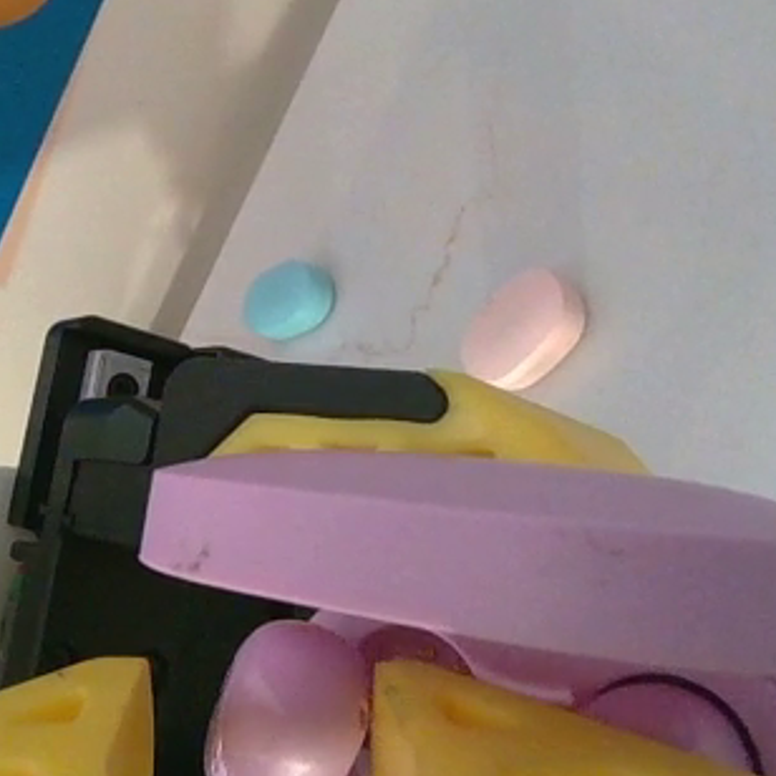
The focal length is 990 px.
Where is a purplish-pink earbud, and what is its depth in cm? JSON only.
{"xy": [285, 726], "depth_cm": 8.7}
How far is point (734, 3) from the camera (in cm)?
42.9
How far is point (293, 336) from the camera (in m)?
0.587
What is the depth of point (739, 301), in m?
0.393
